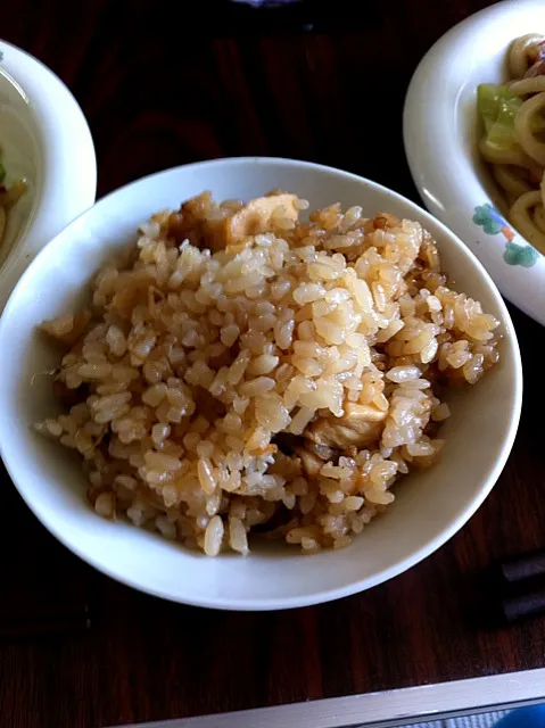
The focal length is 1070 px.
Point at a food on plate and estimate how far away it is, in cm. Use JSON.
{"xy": [262, 370], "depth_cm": 22.3}
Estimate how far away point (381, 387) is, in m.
0.230
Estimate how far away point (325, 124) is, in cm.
31.4
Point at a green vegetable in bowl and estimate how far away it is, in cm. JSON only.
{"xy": [498, 114], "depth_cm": 30.3}
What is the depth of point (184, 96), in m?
0.320
